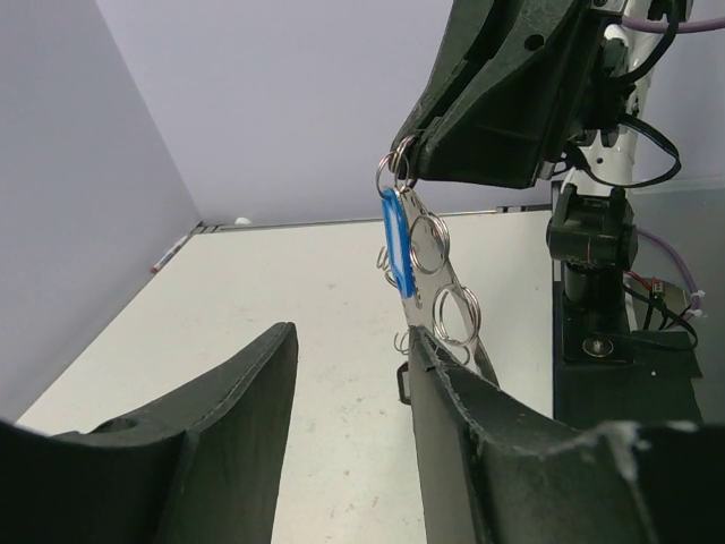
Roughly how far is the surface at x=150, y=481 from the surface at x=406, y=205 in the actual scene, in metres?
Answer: I'd say 0.147 metres.
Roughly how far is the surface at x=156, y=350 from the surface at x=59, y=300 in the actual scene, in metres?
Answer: I'd say 0.205 metres.
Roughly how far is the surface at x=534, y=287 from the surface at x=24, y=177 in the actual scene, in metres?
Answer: I'd say 0.760 metres.
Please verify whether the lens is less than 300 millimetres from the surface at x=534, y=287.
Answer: No
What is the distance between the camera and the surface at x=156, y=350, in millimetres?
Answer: Its depth is about 735 millimetres.
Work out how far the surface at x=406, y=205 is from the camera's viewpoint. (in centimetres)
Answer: About 18.5 centimetres from the camera.
